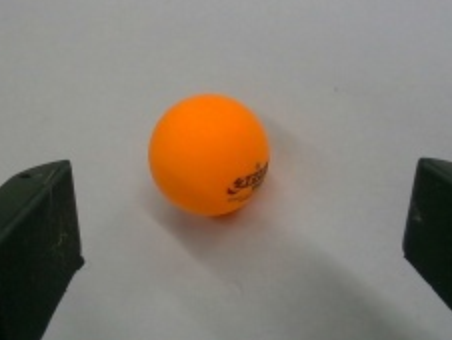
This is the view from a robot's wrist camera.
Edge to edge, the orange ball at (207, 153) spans 3.7 centimetres.
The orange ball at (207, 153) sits 12.6 centimetres from the camera.
